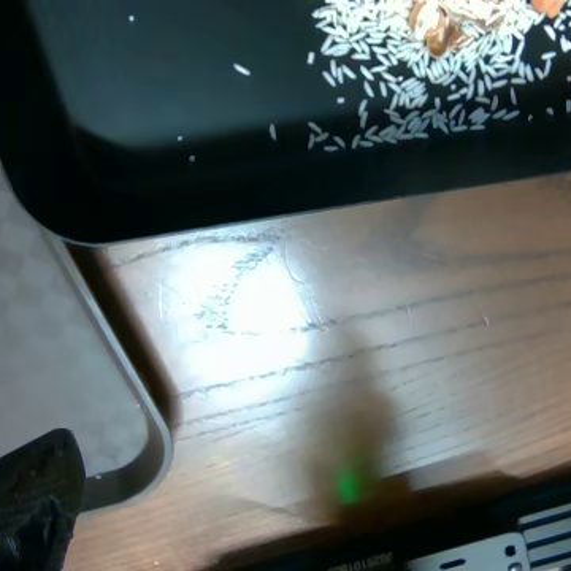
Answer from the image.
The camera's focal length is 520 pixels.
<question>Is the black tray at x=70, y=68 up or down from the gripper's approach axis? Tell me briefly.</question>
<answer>Shift up.</answer>
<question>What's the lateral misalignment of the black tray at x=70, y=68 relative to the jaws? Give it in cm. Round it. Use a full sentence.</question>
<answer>Compared with the fingertips, the black tray at x=70, y=68 sits off to the side by 10cm left.</answer>
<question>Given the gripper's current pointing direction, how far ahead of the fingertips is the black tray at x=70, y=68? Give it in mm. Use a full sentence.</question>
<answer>Along where the gripper points, the separation between its tips and the black tray at x=70, y=68 is 134mm.</answer>
